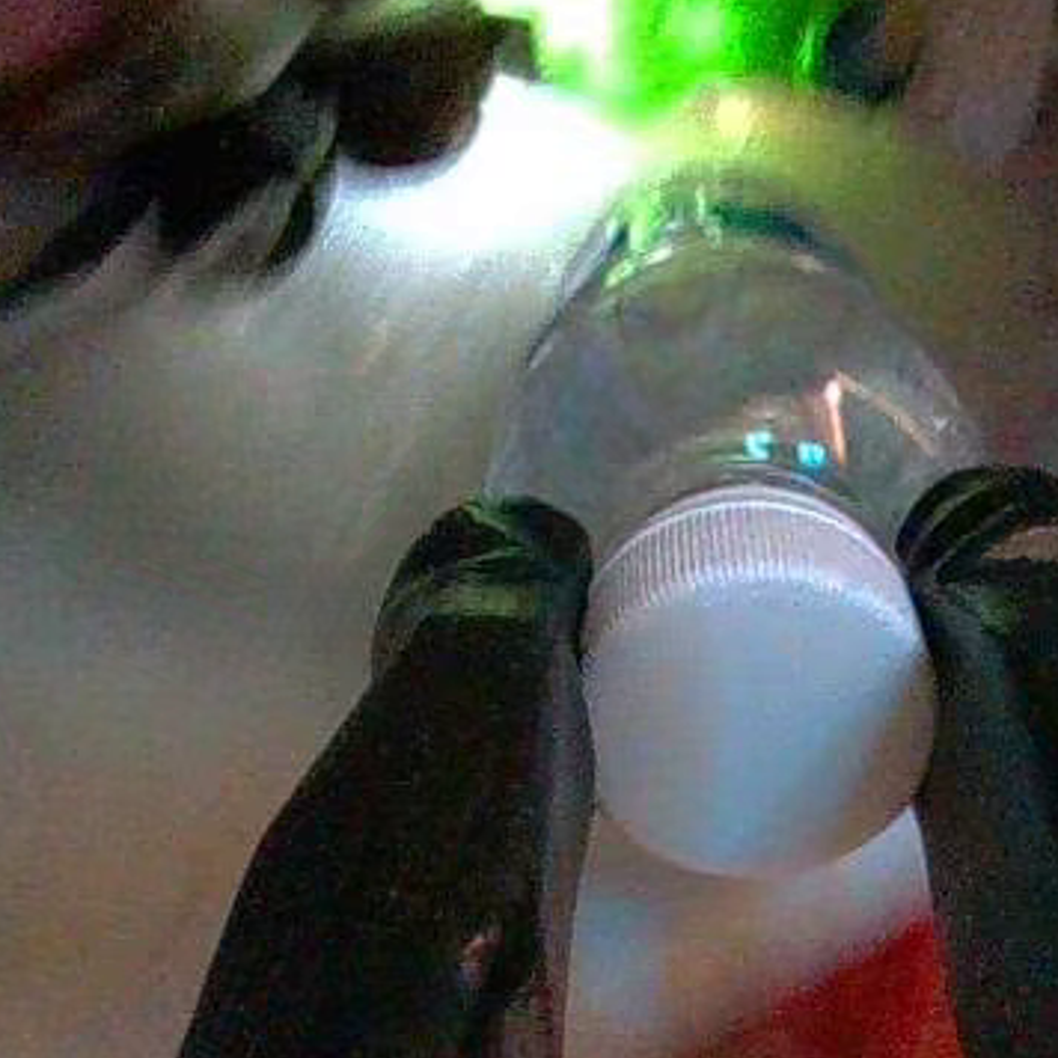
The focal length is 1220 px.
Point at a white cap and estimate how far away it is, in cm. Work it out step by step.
Position in the image: (756, 673)
Opposite edges: (735, 489), (780, 873)
Span in pixels = sqrt((780 - 735)^2 + (873 - 489)^2) = 387 px
Physical span ≈ 3.0 cm
Depth = focal length * physical span / span in pixels = 1220 * 3.0 / 387 = 9.5 cm
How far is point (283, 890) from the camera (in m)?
0.063
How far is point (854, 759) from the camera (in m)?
0.089
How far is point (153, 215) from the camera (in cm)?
27.7
